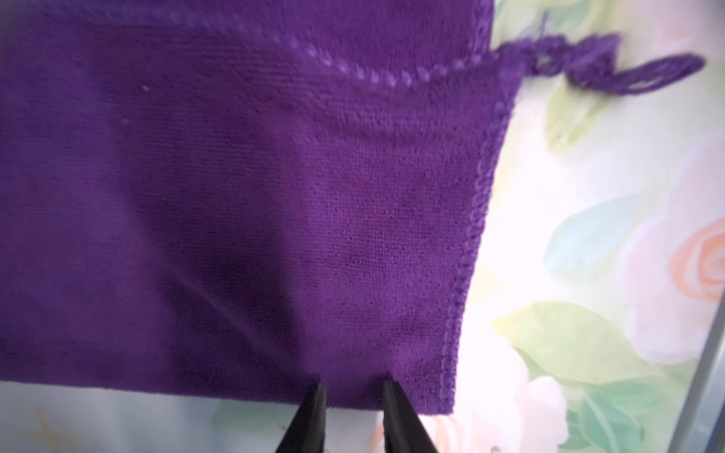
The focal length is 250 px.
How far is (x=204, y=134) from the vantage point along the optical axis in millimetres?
75

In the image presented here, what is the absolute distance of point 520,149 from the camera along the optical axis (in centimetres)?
7.7

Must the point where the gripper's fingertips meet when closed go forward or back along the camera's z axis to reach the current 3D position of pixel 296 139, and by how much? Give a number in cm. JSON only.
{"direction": "back", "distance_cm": 2.2}

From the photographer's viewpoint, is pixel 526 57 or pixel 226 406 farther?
pixel 226 406

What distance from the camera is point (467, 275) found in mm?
88

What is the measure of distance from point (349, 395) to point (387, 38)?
11.0 centimetres

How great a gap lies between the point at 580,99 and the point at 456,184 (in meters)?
0.041

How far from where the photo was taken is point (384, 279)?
0.087 meters

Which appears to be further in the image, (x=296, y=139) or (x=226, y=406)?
(x=226, y=406)

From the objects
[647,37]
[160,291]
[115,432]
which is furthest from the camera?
[115,432]

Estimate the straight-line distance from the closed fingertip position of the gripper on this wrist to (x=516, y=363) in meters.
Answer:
0.062

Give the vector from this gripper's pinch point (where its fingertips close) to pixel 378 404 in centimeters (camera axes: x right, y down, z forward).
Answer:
(0.8, 1.0, 0.2)

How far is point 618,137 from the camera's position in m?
0.075

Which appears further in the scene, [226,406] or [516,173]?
[226,406]

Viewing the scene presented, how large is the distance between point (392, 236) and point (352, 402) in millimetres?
63

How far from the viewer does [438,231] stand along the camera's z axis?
8.3 centimetres

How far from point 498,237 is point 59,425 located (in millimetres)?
206

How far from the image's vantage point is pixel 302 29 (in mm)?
65

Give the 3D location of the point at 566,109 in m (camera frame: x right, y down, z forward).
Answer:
(0.061, -0.034, 0.074)

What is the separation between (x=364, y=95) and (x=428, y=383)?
3.72 inches

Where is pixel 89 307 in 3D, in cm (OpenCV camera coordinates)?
(-9.5, 2.4, 9.0)

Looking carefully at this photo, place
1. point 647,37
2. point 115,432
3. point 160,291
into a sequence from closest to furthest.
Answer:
point 647,37 < point 160,291 < point 115,432

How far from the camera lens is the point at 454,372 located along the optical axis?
95 millimetres

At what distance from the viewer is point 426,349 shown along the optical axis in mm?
93

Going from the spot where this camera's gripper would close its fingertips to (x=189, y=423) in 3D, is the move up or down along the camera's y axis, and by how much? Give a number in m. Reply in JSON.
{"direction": "down", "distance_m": 0.029}

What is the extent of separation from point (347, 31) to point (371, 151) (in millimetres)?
28

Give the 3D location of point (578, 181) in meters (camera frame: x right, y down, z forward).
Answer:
(0.070, -0.016, 0.079)
